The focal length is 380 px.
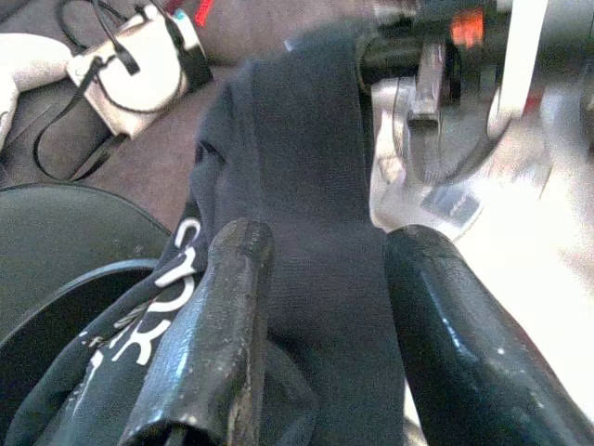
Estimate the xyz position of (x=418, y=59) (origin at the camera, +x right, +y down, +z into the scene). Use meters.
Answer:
(0.054, -0.072, 0.168)

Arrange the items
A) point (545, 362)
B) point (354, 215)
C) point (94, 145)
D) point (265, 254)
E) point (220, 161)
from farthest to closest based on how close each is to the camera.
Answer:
point (94, 145)
point (220, 161)
point (354, 215)
point (265, 254)
point (545, 362)

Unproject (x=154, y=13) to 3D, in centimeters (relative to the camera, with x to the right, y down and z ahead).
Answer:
(-32.3, -46.4, 84.7)

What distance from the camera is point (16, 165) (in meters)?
0.799

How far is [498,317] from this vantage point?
2.40 inches

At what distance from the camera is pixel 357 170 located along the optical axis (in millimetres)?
178

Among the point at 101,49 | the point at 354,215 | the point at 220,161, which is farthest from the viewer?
the point at 101,49

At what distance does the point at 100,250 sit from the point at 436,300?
0.425 meters

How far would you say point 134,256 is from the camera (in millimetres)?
437

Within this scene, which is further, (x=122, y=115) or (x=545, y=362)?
(x=122, y=115)

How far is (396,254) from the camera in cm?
9.2

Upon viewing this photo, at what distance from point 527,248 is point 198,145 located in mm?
938

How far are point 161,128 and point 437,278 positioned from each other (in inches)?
34.64

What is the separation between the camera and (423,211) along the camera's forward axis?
99.1 cm

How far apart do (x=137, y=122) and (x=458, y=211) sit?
0.804 metres

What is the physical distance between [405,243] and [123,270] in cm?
30.7

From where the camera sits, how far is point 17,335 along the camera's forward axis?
0.332m

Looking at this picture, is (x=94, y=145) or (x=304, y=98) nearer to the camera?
(x=304, y=98)

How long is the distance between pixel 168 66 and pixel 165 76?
0.94 inches

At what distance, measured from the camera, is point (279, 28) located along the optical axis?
32.62 inches

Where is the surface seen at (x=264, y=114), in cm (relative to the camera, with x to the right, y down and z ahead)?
(-1.7, -5.3, 19.0)

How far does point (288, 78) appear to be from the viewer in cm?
18.8

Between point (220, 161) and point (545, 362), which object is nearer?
point (545, 362)
